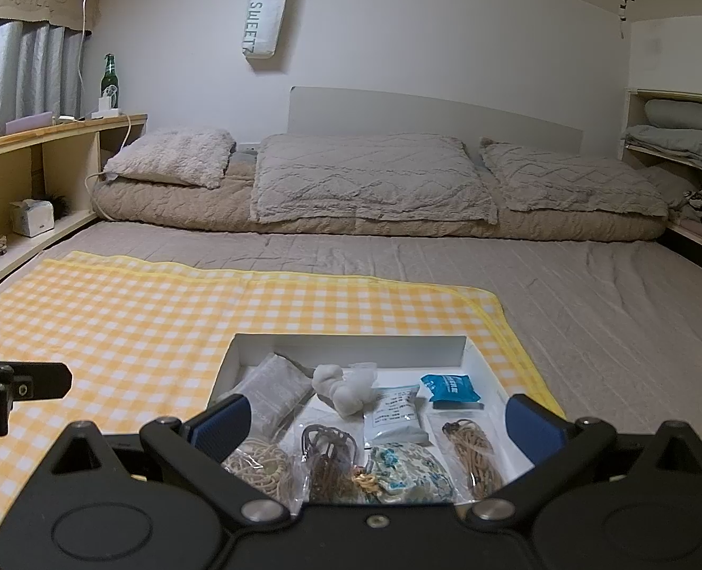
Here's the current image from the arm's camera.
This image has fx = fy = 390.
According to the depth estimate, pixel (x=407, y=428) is 15.6 inches from the camera.
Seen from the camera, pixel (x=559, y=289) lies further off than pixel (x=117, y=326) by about 8.9 inches.
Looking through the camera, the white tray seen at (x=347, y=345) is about 20.5 inches away.
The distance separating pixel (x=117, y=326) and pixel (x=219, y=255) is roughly 13.9 inches.
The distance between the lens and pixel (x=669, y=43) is 37.1 inches.
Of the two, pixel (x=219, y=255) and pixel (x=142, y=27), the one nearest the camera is pixel (x=219, y=255).
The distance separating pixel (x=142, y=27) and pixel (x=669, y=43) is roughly 81.0 inches.
